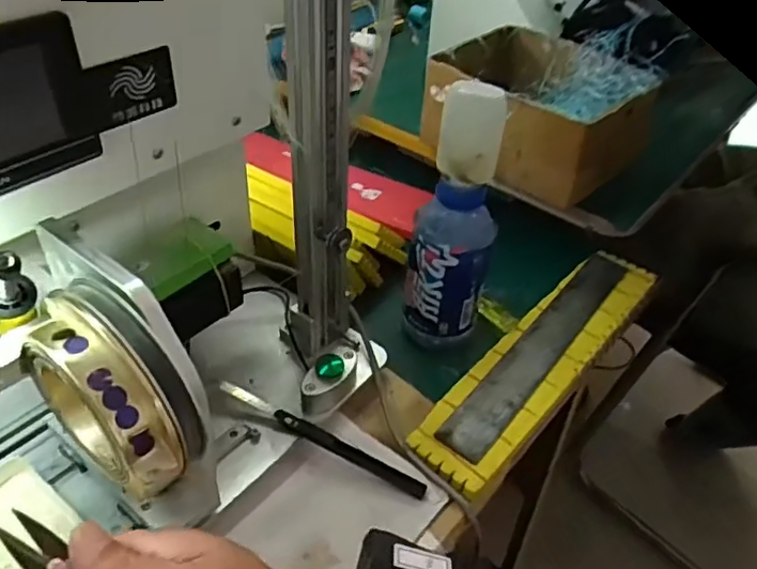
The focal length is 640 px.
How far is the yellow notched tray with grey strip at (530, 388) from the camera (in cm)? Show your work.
Opposite edges: (626, 261), (438, 471)
Actual size ≈ 26.0 cm
Size in the image = √((626 - 438)² + (471 - 261)²) = 282 px
Distance = focal length · actual size / size in the image = 640 · 26.0 / 282 = 59.0 cm
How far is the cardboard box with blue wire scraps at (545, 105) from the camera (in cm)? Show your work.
Opposite edges: (429, 58), (640, 153)
Actual size ≈ 24.8 cm
Size in the image = √((640 - 429)² + (153 - 58)²) = 231 px
Distance = focal length · actual size / size in the image = 640 · 24.8 / 231 = 68.7 cm
